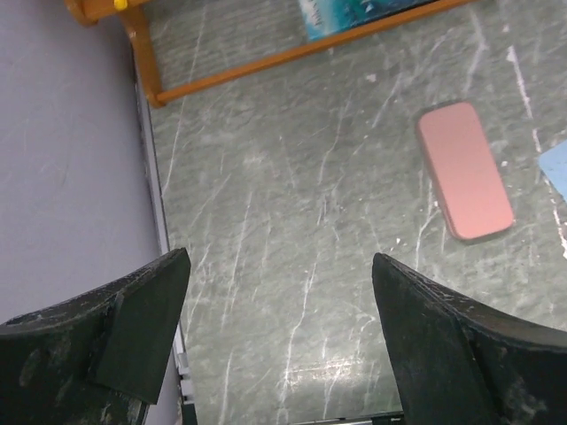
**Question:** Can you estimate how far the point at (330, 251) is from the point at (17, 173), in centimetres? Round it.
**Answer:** 35

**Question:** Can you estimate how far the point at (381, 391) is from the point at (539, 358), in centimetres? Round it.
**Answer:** 45

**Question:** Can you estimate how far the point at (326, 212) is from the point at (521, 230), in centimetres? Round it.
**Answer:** 24

